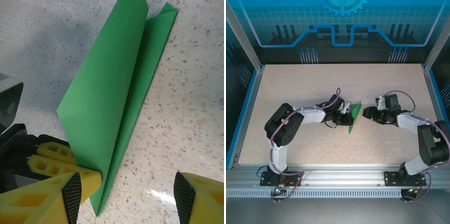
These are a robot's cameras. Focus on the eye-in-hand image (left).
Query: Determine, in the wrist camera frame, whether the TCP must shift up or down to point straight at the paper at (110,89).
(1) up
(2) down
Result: 1
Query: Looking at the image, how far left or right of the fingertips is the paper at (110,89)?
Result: 12 millimeters to the left
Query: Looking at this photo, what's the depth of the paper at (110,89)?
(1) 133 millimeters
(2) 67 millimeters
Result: 1
